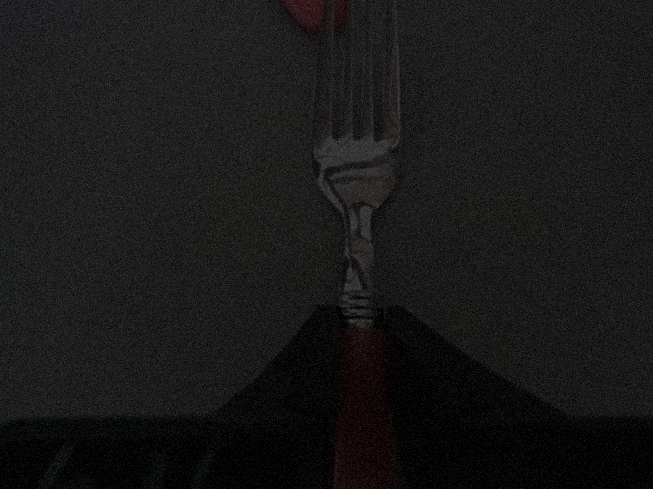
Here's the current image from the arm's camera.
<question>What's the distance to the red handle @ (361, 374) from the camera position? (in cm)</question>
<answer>9.3</answer>
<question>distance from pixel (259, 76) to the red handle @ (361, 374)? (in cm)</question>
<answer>8.8</answer>
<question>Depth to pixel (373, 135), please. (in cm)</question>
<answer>11.6</answer>
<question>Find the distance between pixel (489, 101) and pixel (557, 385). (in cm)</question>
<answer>7.8</answer>
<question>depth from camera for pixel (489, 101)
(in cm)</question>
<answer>12.6</answer>
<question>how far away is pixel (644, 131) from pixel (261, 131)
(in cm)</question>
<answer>10.7</answer>
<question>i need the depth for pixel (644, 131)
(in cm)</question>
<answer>12.3</answer>
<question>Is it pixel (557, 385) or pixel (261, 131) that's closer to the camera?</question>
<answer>pixel (557, 385)</answer>
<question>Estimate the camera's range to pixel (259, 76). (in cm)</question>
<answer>12.8</answer>
